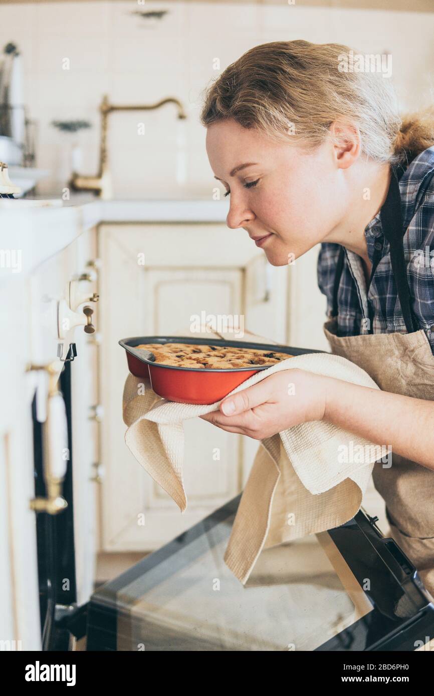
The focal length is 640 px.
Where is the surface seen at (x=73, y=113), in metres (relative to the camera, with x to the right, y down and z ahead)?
(-0.38, -0.63, 1.71)

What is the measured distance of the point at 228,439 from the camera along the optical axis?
4.81ft

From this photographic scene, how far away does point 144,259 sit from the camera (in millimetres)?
1370

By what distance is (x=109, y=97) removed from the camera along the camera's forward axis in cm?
171

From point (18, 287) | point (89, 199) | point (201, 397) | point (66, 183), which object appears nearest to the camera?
point (18, 287)

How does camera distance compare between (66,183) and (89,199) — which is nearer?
(89,199)

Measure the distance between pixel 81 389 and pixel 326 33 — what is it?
1296mm

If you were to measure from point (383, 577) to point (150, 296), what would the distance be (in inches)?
34.7

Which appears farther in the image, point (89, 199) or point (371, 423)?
point (89, 199)

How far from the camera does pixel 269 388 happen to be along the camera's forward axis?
0.62 m

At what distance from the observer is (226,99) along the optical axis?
74 centimetres

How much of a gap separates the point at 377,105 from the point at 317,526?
0.52 meters

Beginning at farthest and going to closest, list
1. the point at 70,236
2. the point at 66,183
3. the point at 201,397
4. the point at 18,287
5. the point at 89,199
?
the point at 66,183, the point at 89,199, the point at 70,236, the point at 201,397, the point at 18,287

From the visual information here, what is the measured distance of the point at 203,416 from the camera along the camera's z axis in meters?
0.65

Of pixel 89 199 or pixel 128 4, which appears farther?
pixel 128 4

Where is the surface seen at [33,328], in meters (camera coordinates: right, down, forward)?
(-0.14, -0.01, 0.48)

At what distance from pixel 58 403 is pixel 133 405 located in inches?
9.8

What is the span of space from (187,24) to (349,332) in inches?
47.1

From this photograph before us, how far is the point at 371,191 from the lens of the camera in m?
0.81

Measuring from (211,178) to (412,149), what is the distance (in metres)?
1.02

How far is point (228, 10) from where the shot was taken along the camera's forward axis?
5.63ft

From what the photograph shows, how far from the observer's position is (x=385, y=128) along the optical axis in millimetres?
807

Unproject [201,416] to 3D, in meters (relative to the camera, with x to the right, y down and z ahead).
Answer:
(-0.02, 0.07, 0.65)
